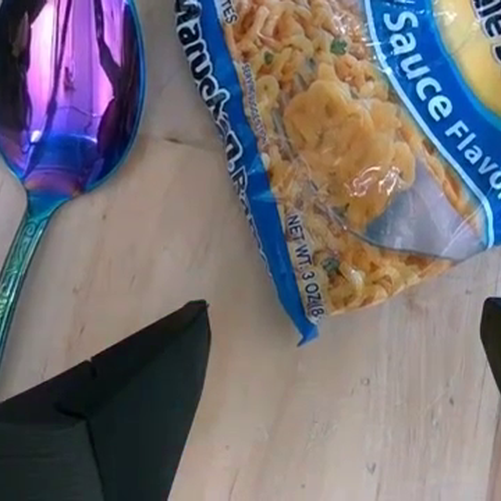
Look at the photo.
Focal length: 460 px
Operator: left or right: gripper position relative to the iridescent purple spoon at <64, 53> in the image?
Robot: right
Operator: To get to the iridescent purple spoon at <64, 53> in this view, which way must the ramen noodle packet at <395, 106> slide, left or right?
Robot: left
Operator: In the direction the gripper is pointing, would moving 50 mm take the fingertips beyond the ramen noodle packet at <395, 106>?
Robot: yep
